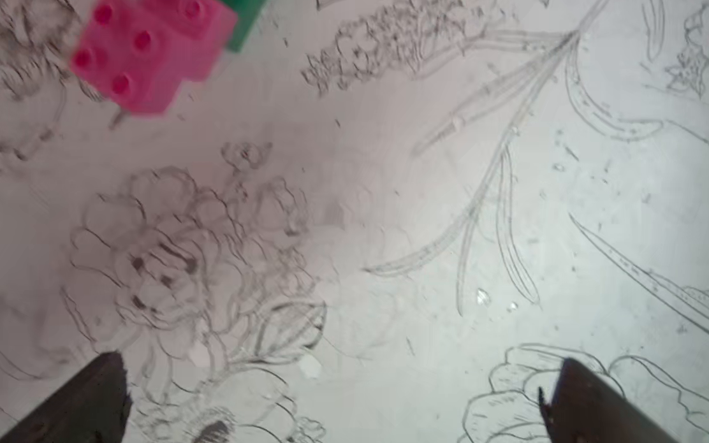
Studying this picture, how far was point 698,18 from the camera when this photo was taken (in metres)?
0.175

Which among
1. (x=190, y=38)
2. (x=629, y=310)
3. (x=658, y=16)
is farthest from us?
(x=629, y=310)

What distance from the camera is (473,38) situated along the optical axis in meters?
0.184

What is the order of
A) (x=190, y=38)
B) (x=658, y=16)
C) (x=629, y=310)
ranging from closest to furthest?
(x=190, y=38) < (x=658, y=16) < (x=629, y=310)

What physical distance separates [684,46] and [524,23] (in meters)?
0.065

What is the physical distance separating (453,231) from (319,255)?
0.064m

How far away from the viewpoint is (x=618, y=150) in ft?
0.619

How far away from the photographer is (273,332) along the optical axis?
22.0 cm

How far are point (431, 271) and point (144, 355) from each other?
0.498 ft

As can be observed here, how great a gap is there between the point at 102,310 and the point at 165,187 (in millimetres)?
71

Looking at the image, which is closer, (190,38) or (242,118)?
(190,38)

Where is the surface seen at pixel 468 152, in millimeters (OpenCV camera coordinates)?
(51, -31, 194)

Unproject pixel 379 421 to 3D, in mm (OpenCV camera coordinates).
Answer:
(11, 87, 224)

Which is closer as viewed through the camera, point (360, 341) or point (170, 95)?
point (170, 95)

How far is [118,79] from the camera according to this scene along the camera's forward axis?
0.474 feet

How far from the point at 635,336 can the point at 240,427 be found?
0.190 m

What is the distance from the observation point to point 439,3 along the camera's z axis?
0.597 ft

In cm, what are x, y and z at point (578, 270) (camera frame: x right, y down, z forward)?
(9.9, 1.9, 20.1)

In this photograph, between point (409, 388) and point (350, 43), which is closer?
point (350, 43)

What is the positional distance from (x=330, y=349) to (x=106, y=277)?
0.120 m

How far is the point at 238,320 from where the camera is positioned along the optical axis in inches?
8.70

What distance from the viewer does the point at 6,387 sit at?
242 millimetres

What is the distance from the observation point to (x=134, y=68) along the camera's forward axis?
14.4 centimetres
